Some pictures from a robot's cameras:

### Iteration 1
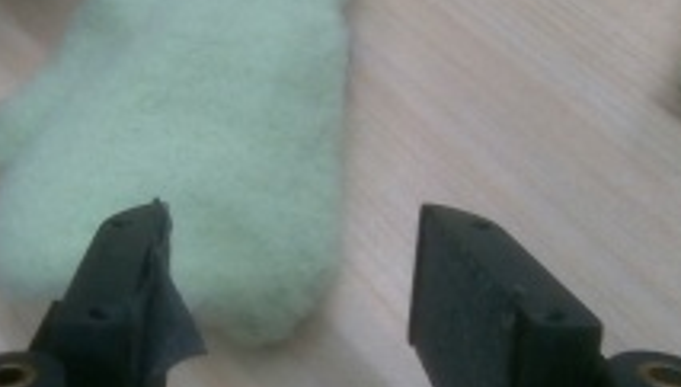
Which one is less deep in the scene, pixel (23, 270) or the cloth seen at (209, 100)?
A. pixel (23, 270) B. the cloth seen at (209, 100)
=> A
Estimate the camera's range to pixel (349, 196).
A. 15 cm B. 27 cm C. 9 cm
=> A

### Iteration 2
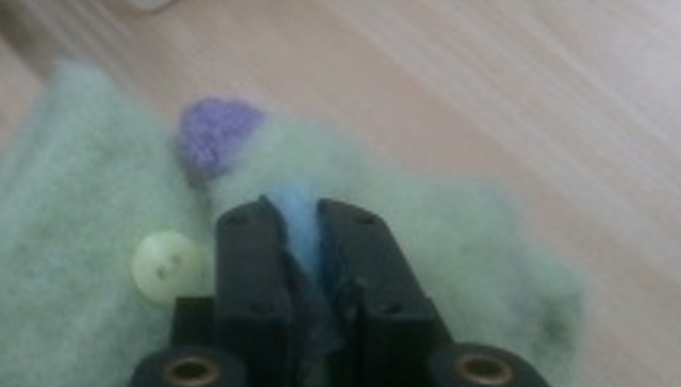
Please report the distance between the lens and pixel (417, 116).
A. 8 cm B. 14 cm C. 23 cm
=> C
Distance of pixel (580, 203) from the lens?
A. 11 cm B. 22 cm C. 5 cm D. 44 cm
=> B

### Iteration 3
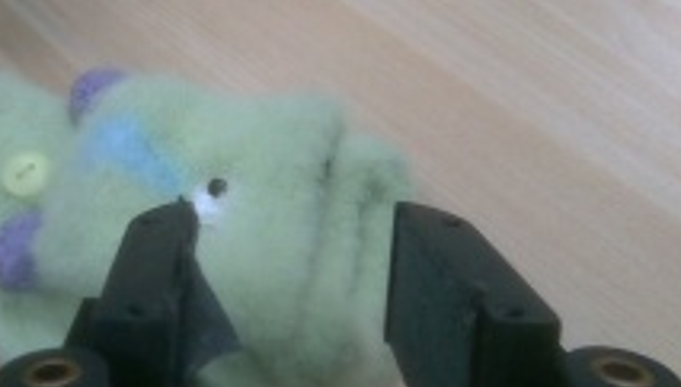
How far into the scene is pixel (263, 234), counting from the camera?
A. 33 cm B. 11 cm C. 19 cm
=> B
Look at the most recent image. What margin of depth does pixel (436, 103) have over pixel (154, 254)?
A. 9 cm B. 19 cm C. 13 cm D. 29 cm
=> C
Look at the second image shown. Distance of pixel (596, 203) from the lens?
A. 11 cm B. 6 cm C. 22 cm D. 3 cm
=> C
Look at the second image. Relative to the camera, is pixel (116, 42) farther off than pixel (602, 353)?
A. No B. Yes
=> B
